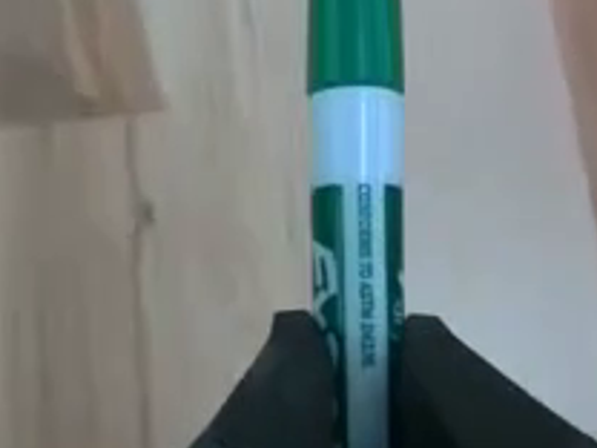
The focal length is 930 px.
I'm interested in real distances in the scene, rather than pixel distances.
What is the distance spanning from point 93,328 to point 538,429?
0.135m

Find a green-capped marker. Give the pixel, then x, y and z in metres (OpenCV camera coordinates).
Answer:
[354, 12], at (0.006, -0.024, 0.107)

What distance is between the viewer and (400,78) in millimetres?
109

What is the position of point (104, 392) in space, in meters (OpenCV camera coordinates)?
(-0.040, 0.035, 0.193)

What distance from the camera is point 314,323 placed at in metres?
0.104

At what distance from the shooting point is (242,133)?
8.17 inches

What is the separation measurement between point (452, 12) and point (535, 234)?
5.5 cm

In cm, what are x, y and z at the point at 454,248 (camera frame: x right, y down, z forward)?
(3.3, 0.5, 20.2)

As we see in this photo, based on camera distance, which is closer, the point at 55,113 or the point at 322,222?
the point at 322,222

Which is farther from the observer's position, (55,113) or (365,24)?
(55,113)

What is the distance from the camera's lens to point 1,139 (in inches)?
8.09

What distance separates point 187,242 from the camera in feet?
0.659

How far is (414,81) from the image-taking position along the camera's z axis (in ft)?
0.694

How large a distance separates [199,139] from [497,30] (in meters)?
0.073

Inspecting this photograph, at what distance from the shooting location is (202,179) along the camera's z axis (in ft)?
0.671

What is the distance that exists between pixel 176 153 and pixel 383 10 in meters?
0.105

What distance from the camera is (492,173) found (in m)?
0.206
